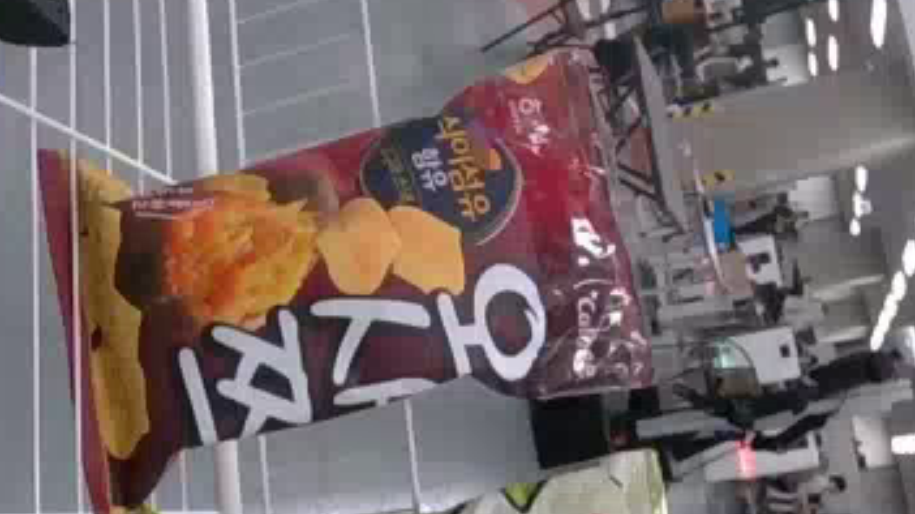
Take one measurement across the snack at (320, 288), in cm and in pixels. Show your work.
Actual span ≈ 23.3 cm
Endpoints: (69, 336), (617, 232)
Apparent span = √((617 - 69)² + (336 - 232)²) = 558 px
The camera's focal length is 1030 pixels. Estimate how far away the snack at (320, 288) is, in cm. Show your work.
Depth = focal length × actual span / apparent span = 1030 × 23.3 / 558 = 43.0 cm
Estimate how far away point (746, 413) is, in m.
4.321
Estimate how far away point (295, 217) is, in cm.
41.5
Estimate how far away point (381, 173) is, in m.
0.425
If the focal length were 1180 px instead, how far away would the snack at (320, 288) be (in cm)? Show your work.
Depth = focal length × actual span / apparent span = 1180 × 23.3 / 558 = 49.3 cm
